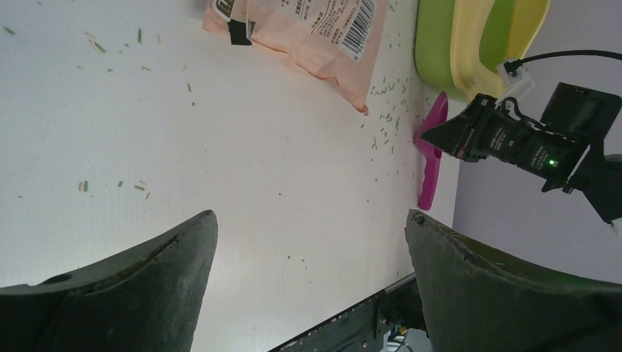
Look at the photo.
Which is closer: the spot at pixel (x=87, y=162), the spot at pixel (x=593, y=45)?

the spot at pixel (x=87, y=162)

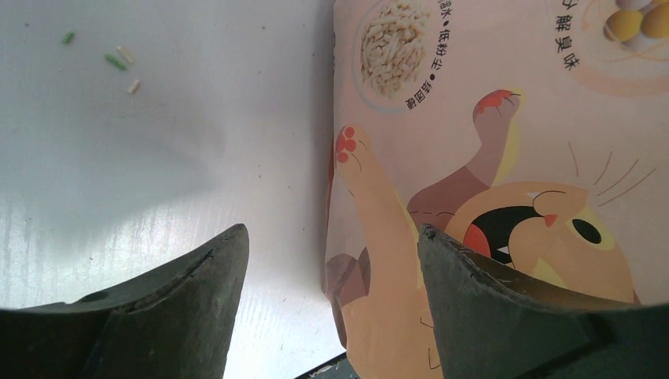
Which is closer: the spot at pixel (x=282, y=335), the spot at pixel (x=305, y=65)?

the spot at pixel (x=305, y=65)

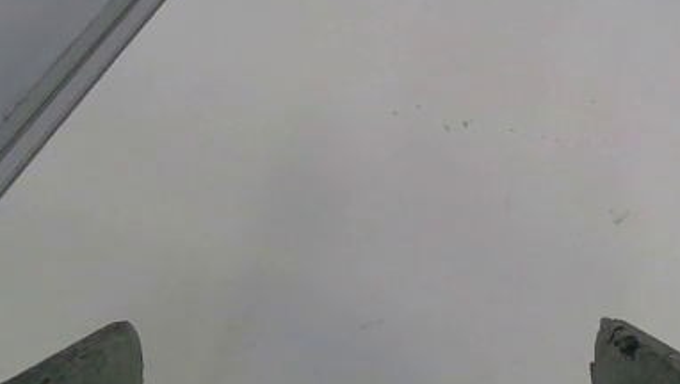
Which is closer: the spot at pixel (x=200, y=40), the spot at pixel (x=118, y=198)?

the spot at pixel (x=118, y=198)

